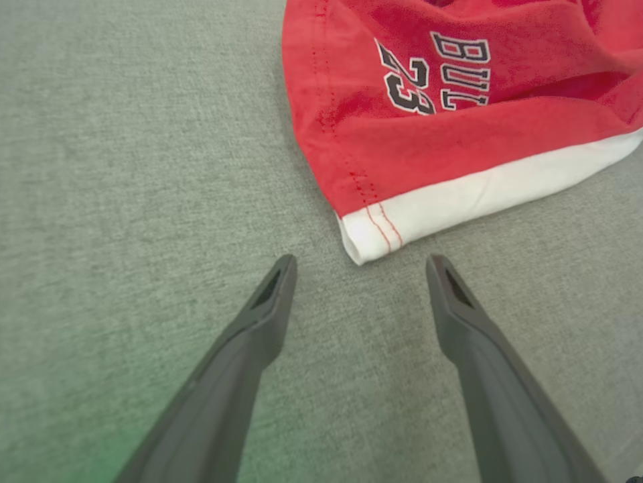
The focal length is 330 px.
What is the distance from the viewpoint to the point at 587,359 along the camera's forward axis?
4.19 inches

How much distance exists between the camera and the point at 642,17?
15.3 centimetres

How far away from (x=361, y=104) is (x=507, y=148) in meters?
0.07

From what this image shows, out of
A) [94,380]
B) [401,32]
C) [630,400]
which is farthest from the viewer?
[401,32]

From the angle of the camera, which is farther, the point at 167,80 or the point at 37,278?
the point at 167,80

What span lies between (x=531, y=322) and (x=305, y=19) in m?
0.14

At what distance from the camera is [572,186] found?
14.6 centimetres

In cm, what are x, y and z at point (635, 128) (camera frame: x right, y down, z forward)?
(17.0, -6.1, 15.5)

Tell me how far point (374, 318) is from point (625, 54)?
18.2 cm

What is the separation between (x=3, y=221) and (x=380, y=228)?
0.10 meters

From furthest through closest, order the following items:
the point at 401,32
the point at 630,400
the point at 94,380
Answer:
the point at 401,32
the point at 630,400
the point at 94,380

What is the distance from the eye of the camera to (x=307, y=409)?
0.08 meters

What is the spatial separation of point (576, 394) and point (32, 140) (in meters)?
0.19

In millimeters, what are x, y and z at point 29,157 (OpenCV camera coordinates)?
(-86, -25, 101)

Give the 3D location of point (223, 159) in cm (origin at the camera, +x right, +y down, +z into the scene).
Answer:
(-3.3, -2.7, 11.3)

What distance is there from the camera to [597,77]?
0.14 meters

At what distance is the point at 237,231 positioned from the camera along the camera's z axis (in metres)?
0.10

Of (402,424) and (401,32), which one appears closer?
(402,424)

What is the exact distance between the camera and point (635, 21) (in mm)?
153

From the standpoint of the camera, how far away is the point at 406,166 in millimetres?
117

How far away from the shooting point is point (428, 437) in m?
0.08

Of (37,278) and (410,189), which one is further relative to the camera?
(410,189)

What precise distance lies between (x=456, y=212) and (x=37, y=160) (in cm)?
13.4
